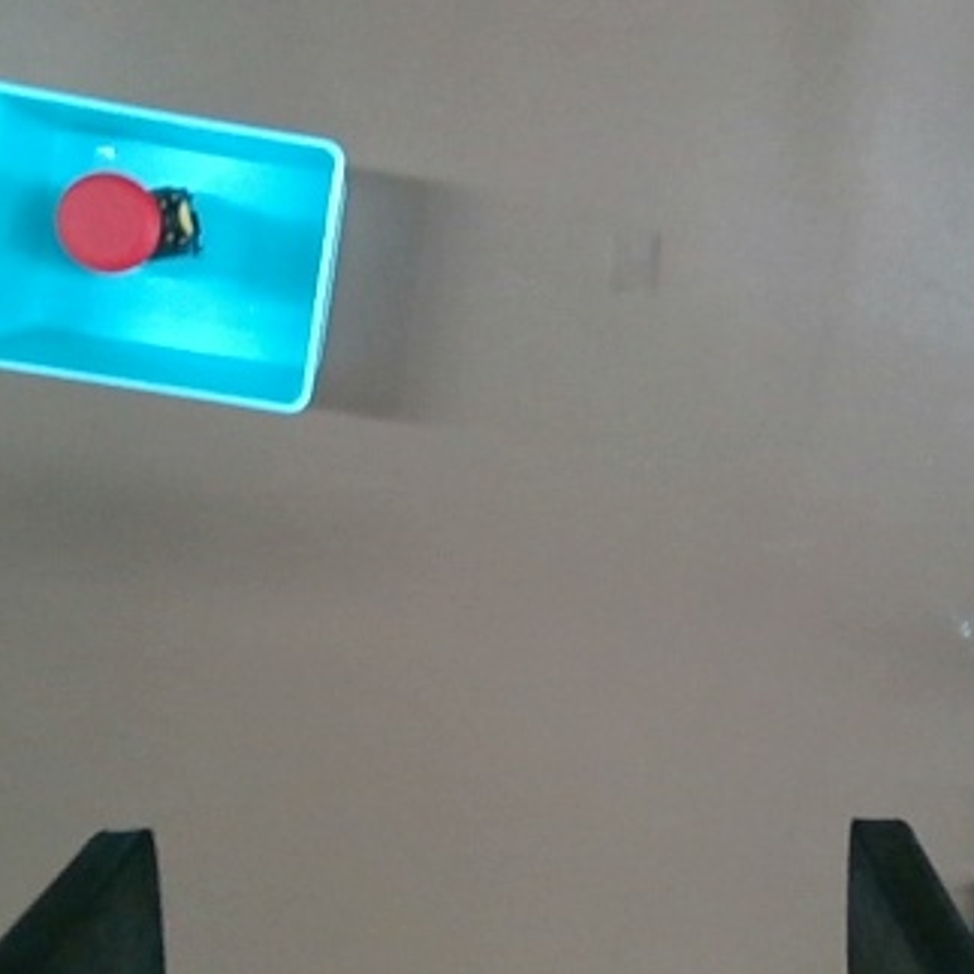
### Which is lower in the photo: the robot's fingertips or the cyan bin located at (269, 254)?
The robot's fingertips

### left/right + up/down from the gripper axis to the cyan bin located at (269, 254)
Left 5.3 in, up 4.0 in

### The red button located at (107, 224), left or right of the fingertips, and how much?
Left 6.9 in

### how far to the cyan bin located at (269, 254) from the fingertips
Roughly 16.3 in

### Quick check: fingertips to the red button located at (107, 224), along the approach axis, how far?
Roughly 11.8 in

